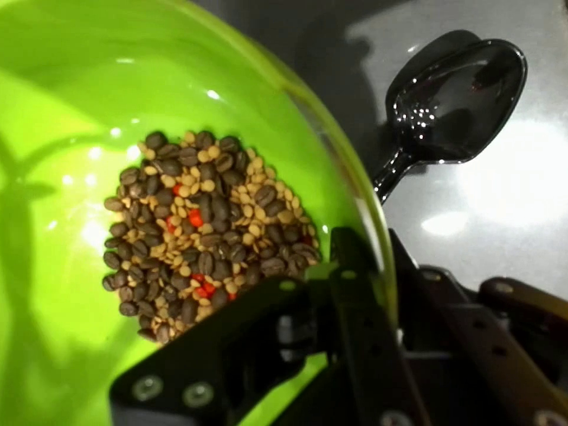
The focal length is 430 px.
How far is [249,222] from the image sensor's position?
0.19 m

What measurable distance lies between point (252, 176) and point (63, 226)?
9.8 cm

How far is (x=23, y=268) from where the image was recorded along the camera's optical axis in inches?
7.86

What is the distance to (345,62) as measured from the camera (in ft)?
0.86

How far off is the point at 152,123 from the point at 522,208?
0.702ft

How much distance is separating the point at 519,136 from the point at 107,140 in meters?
0.22

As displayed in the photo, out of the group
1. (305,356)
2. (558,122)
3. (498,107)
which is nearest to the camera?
(305,356)

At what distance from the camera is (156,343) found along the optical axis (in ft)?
0.71

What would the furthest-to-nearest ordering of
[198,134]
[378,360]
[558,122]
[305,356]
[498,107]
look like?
[558,122], [498,107], [198,134], [305,356], [378,360]

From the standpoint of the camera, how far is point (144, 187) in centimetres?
20.6

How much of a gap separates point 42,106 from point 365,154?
17.8 centimetres

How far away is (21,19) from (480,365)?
6.32 inches

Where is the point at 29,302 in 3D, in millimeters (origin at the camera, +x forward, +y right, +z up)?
(199, -116, -41)

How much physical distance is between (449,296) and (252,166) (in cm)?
10.3

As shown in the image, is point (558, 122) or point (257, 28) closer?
point (558, 122)

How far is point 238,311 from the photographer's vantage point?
0.353 feet

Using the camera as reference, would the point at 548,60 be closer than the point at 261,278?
No

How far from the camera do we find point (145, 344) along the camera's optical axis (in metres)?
0.22

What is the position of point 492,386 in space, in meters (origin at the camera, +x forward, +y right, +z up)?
(0.078, 0.038, -0.032)

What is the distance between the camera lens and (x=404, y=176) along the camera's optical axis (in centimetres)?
27.0

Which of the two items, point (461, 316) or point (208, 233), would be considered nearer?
point (461, 316)

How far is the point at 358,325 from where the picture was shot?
3.79 inches

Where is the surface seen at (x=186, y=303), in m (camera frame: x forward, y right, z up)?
(0.206, -0.046, -0.043)
